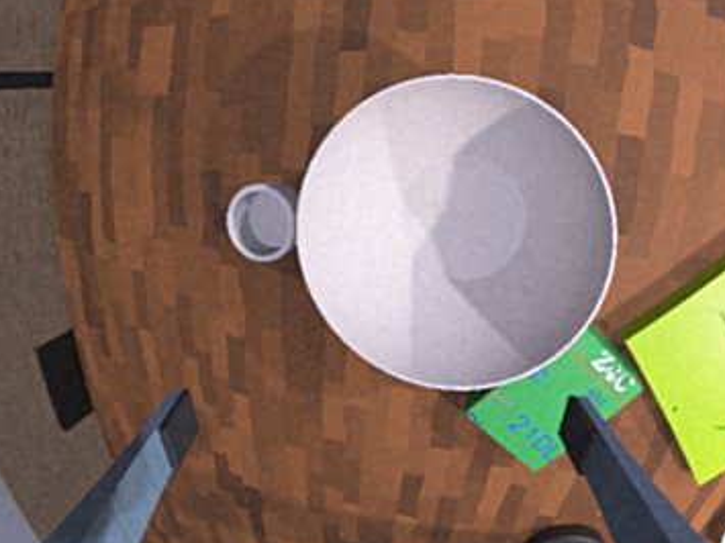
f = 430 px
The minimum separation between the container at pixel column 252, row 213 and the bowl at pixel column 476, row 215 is 4.7 centimeters.
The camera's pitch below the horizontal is 66°.
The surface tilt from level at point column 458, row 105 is 65°.
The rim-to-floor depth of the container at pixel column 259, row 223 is 2.3 centimeters.
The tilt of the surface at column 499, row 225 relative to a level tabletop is 0°.
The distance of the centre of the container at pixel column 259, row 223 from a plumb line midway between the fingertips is 13.8 centimeters.
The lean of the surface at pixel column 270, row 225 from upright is 90°.
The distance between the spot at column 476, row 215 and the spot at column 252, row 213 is 17.2 centimeters.
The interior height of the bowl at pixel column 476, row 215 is 7.9 centimeters.
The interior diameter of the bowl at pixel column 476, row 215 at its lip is 16.4 centimeters.
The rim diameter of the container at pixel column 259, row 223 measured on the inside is 4.8 centimeters.
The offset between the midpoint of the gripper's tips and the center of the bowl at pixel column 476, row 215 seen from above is 2.1 centimeters.
